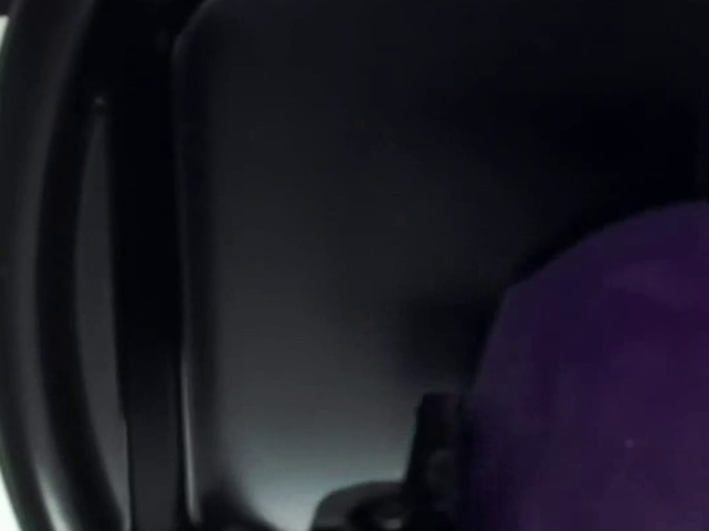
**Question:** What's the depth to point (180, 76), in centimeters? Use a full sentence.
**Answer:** Point (180, 76) lies at roughly 19.2 cm from the camera.

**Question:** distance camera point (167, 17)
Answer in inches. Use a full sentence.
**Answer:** Point (167, 17) lies at roughly 7.2 in from the camera.

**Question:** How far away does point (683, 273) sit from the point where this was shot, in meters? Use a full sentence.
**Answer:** Point (683, 273) has a depth from the camera of 0.132 m.

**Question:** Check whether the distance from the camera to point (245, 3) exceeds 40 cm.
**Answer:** No

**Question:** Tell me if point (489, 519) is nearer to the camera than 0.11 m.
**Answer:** No

